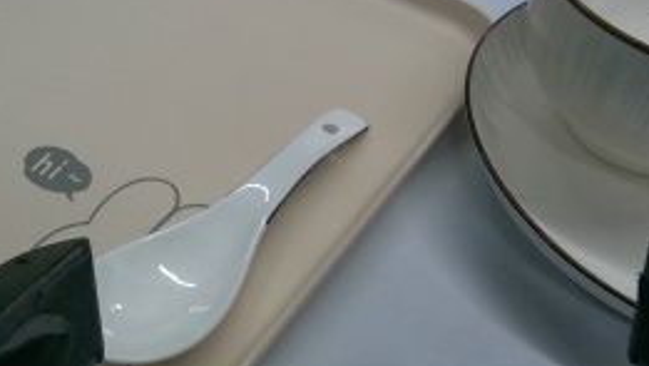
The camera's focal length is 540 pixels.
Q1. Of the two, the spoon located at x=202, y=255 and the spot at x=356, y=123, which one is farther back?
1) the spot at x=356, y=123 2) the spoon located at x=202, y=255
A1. 1

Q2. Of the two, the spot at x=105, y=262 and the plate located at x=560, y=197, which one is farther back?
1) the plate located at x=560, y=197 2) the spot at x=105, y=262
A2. 1

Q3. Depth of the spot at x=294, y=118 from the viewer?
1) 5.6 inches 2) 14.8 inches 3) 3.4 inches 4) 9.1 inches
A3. 4

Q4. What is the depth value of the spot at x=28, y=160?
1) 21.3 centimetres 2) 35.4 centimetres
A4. 1

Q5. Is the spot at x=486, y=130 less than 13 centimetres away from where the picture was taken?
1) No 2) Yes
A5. 1

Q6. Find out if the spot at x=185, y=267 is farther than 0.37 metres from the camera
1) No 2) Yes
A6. 1

